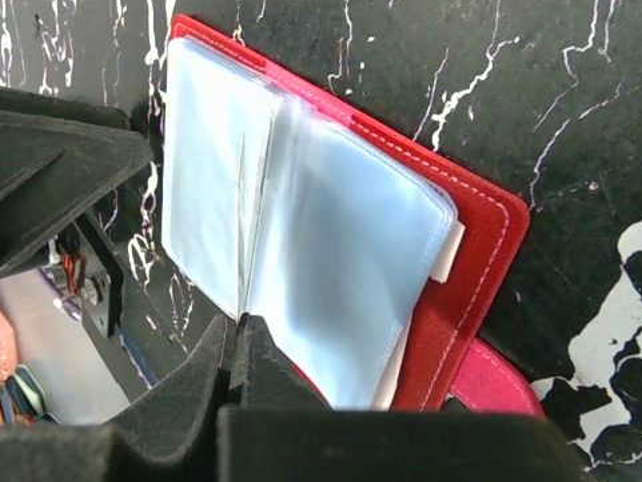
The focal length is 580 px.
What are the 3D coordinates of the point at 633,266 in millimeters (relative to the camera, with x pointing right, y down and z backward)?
(64, 5, -126)

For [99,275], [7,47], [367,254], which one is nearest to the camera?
[367,254]

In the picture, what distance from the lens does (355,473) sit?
0.03m

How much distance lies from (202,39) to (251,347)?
0.14m

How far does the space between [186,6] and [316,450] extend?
223mm

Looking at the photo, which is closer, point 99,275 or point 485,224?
point 485,224

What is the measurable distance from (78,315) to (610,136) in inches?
17.24

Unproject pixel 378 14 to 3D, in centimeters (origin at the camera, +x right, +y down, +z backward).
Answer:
(1.5, -6.0, -15.6)

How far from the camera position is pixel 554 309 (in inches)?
5.58

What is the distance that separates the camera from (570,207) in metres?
0.13

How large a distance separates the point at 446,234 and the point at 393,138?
1.21 inches

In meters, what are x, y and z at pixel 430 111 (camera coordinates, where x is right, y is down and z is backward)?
(0.028, -0.033, -0.153)

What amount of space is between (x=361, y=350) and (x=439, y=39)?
0.301 ft

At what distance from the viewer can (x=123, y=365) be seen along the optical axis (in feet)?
1.32

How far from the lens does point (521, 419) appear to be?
3.4cm

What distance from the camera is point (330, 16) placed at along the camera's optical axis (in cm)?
16.9

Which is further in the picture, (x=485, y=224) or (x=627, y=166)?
(x=485, y=224)

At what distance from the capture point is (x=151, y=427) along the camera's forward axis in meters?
0.07

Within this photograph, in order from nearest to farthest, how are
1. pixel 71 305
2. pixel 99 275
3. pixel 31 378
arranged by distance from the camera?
pixel 99 275
pixel 71 305
pixel 31 378

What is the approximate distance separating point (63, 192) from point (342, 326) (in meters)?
0.12

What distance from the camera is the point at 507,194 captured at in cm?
14.1

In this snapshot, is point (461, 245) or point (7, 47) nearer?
point (461, 245)

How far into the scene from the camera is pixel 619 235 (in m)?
0.13
